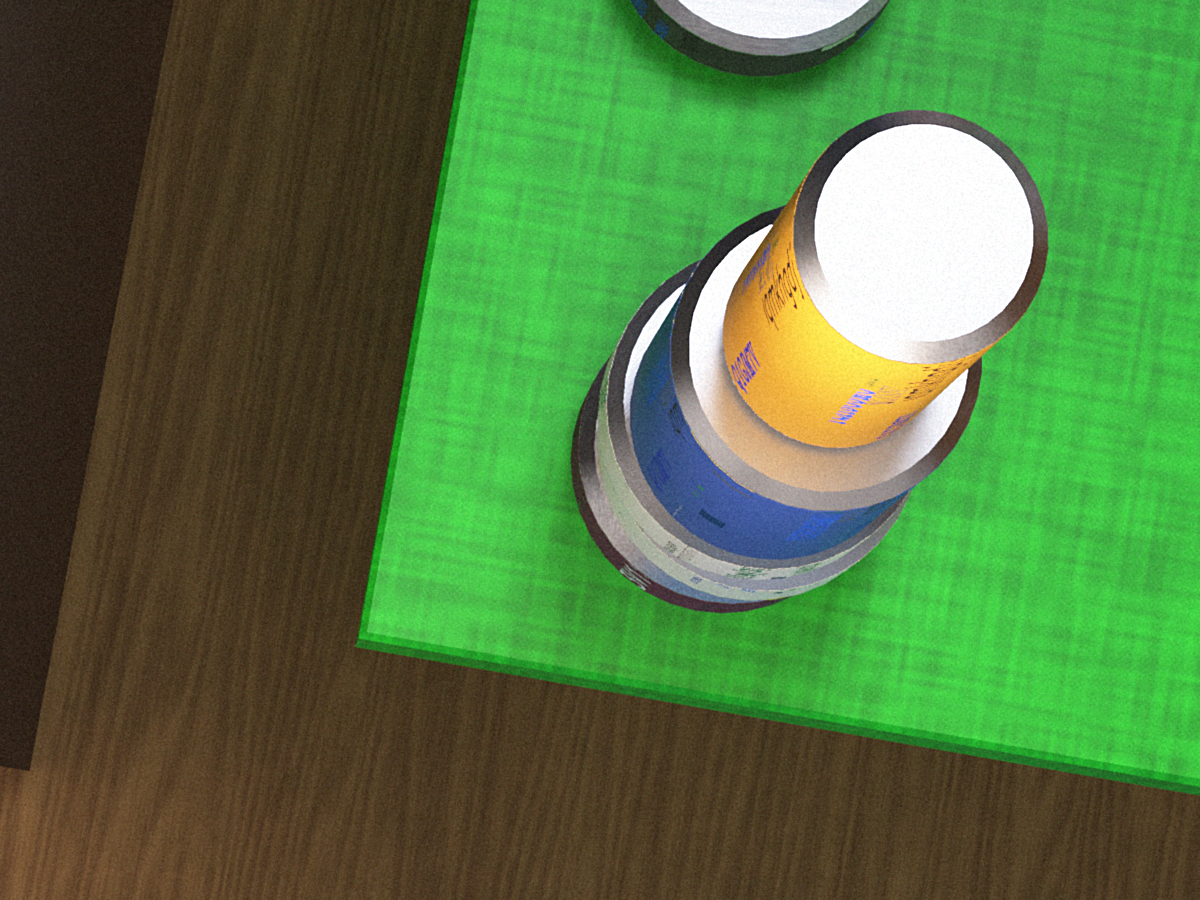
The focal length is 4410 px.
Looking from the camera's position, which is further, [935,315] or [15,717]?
[15,717]

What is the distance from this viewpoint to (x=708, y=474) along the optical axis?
104.8cm

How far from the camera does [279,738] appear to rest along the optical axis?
1968 mm

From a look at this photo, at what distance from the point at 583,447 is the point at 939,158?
321 mm

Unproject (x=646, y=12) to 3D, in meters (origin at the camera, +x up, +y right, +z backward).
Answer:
(0.124, 0.013, -1.247)

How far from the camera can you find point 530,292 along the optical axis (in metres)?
1.247

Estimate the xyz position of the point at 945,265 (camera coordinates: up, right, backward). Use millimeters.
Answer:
(38, 71, -900)

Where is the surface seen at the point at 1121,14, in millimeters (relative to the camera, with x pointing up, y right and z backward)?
(126, 151, -1273)

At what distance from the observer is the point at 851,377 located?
3.057 ft

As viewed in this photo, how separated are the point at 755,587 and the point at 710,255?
16.1 centimetres

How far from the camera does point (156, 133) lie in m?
2.000

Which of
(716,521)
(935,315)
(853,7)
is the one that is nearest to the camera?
(935,315)

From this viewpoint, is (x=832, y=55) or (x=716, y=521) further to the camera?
(x=832, y=55)

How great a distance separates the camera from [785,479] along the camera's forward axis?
3.371 ft

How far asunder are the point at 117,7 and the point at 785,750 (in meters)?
0.542

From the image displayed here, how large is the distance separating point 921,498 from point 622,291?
0.103 meters

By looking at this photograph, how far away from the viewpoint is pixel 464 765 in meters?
1.973

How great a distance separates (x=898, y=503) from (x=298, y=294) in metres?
0.882

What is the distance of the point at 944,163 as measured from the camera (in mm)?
903

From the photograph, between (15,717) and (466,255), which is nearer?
(466,255)

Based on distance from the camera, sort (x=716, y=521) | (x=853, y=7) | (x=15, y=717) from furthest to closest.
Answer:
(x=15, y=717)
(x=853, y=7)
(x=716, y=521)

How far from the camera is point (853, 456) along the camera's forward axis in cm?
103.0
